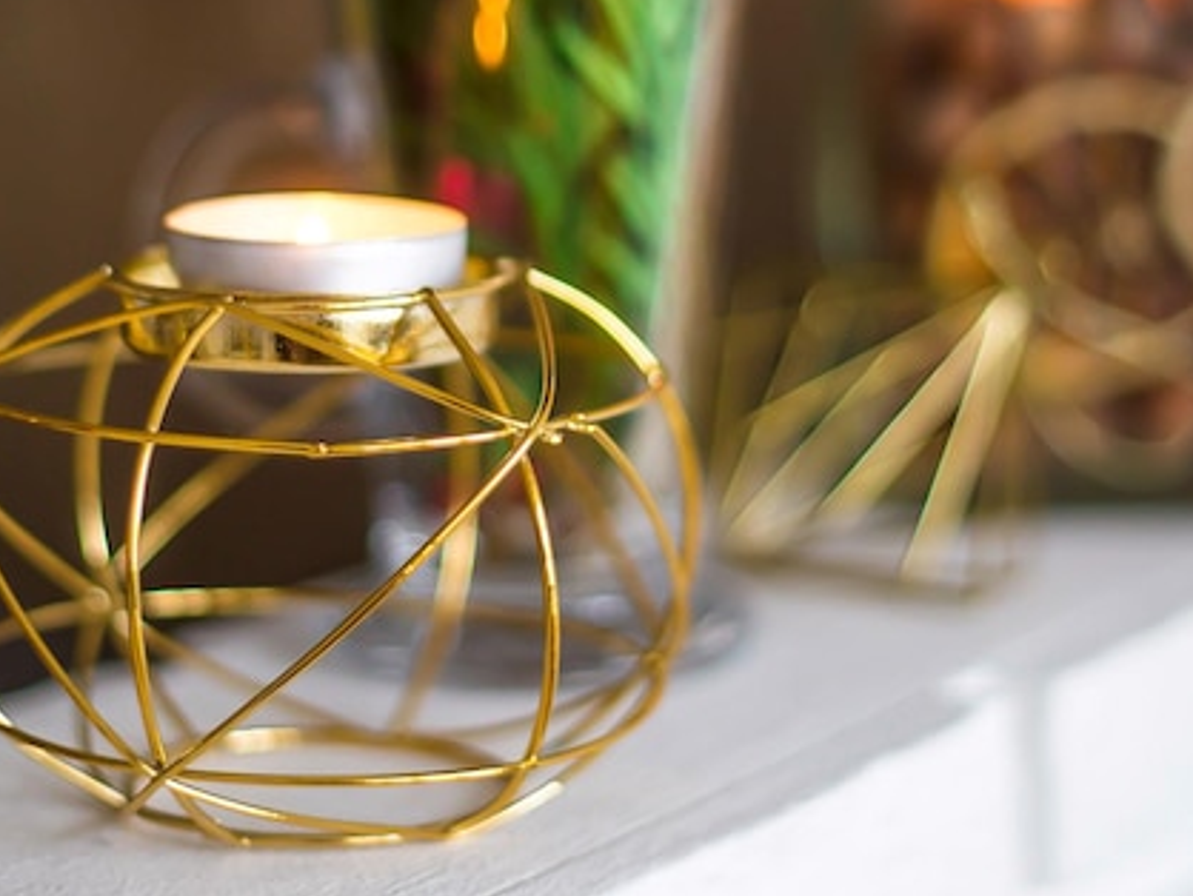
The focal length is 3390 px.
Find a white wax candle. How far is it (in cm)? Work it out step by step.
Position in the image: (318, 243)
Endpoints: (166, 241), (466, 246)
Apparent size = √((466 - 166)² + (246 - 241)²) = 300 px
Real size ≈ 4.0 cm
Depth = focal length × real size / apparent size = 3390 × 4.0 / 300 = 45.2 cm
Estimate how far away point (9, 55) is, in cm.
67.4
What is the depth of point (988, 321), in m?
0.58
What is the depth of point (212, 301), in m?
0.44
